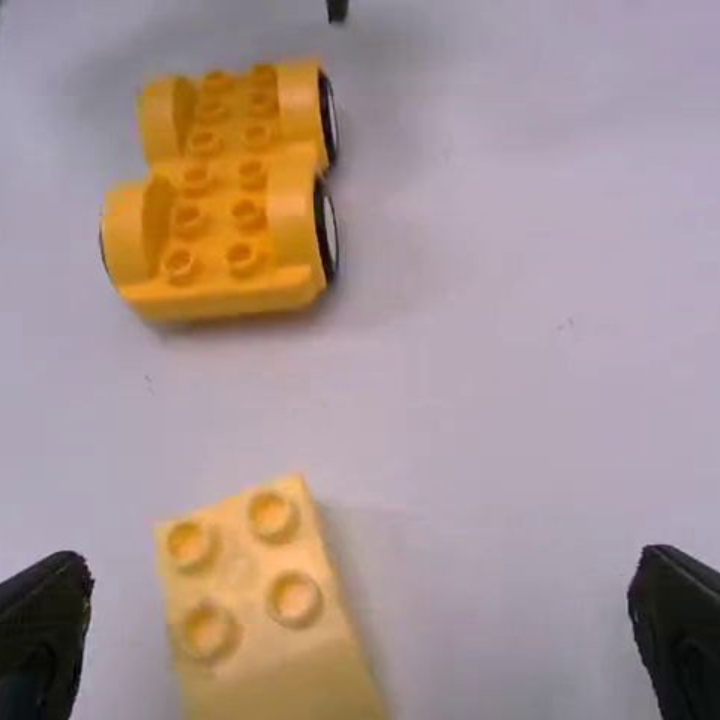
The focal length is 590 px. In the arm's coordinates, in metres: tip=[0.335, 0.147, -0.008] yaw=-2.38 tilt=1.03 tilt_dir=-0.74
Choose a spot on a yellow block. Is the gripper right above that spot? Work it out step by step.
Yellow block: at (272, 639)
Where the gripper would land: (381, 619)
Error right in the picture ≈ -0.018 m
Error up in the picture ≈ -0.006 m
Picture right, in the arm's axes = (cos(yaw), sin(yaw)) = (cos(-2.38), sin(-2.38)) = (-0.724, -0.690)
Picture up, in the arm's axes = (-sin(yaw), cos(yaw)) = (0.690, -0.724)
Move = error right × picture right + error up × picture up = -0.018 × (-0.724, -0.690) + (-0.006) × (0.690, -0.724) = (0.009, 0.017) m
Target = tip + move = (0.335, 0.147) + (0.009, 0.017) = (0.344, 0.164) m
Distance to move = √(0.009² + 0.017²) = 0.019 m
Lined up (within 0.02 m)? 0.019 < 0.02, so yes
